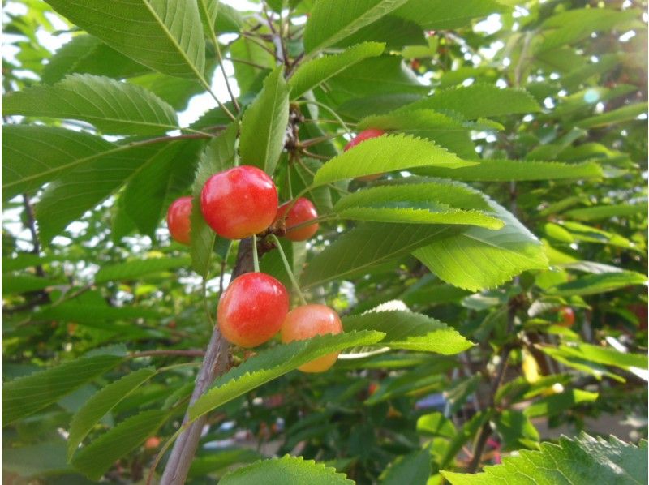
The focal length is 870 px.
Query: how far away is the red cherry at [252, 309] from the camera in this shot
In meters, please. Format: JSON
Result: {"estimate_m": 0.252}
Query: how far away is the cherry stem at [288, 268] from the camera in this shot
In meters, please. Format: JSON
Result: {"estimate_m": 0.272}
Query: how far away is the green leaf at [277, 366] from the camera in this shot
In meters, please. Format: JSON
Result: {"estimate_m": 0.220}
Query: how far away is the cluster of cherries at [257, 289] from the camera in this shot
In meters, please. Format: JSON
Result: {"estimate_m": 0.254}
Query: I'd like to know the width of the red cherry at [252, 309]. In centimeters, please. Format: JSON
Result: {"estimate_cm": 1.9}
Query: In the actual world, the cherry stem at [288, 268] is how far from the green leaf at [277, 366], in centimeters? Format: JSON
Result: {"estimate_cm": 5.7}
